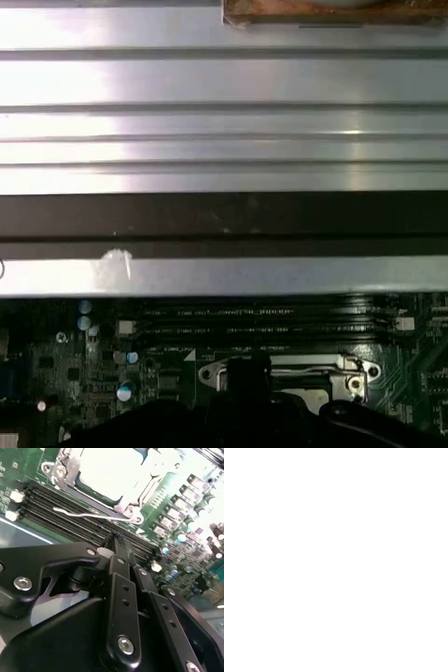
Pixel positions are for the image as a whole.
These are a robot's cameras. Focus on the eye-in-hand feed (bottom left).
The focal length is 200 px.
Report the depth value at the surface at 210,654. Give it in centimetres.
9.1 cm

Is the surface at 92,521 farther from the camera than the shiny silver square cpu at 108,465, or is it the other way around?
the surface at 92,521

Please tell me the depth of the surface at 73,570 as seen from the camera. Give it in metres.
0.107 m

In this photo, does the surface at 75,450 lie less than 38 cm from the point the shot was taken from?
yes

